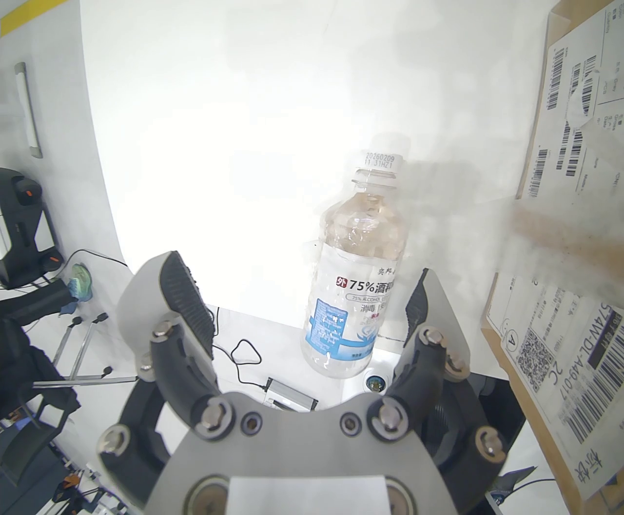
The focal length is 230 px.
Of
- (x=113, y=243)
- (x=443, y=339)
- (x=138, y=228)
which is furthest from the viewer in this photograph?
(x=113, y=243)

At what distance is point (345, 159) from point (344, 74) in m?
0.059

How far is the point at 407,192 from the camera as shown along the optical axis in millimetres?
185

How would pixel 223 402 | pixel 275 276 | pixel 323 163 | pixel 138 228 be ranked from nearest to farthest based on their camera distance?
pixel 223 402 < pixel 323 163 < pixel 275 276 < pixel 138 228

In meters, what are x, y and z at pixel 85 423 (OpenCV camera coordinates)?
(-2.614, 1.950, 2.528)

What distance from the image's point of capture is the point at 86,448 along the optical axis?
2995mm

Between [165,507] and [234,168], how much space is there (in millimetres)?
230

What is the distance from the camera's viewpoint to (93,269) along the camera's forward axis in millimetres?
1381

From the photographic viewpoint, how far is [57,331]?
5.987ft

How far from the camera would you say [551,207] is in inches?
4.91

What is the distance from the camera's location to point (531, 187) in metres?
0.145

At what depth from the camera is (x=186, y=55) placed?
0.640 feet

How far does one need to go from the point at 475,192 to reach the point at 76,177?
5.573 ft

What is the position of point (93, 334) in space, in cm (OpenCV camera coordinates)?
(-161.8, 57.7, 169.9)

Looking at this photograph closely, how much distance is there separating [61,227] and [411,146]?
195.9cm

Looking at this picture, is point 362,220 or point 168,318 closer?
point 168,318

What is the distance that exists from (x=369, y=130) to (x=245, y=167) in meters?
0.114

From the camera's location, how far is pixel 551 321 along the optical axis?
115 millimetres

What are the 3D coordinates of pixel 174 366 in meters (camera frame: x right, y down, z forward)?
(-0.042, 0.034, 0.073)

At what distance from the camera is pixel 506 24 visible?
0.419 feet

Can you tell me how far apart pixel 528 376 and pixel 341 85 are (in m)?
0.229

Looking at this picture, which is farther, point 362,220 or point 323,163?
point 323,163
